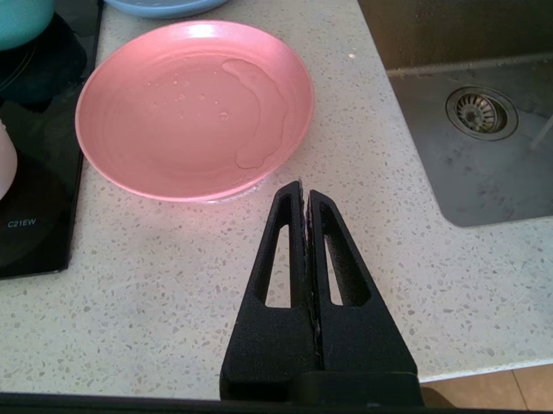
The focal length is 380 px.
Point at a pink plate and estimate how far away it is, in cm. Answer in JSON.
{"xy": [196, 105], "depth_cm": 35.0}
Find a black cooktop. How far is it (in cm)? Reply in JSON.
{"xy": [11, 245], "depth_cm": 29.8}
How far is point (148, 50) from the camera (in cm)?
36.4
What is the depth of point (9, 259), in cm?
29.1
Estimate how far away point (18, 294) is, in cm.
28.8
